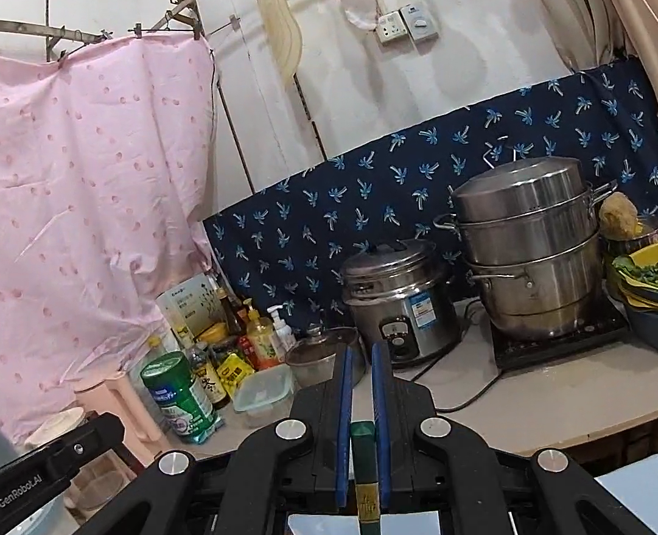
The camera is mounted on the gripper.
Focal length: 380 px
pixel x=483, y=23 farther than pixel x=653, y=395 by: 49.1 cm
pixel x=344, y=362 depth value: 11.0 cm
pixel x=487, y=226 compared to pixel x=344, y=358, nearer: Pixel x=344, y=358
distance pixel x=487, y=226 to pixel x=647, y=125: 59.5 cm
